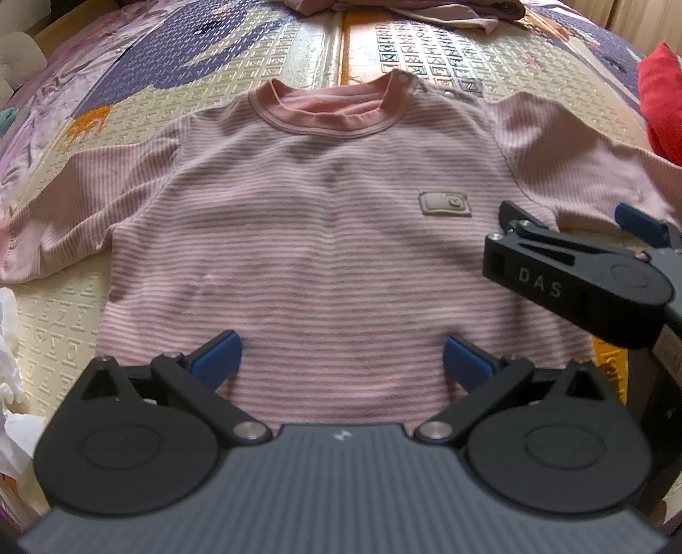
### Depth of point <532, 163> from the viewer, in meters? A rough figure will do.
0.19

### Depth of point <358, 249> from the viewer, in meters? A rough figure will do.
0.18

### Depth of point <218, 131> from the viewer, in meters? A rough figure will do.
0.23

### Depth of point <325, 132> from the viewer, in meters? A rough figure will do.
0.21

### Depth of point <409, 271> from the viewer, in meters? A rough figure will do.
0.17

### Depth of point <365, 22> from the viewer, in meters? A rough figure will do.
0.34

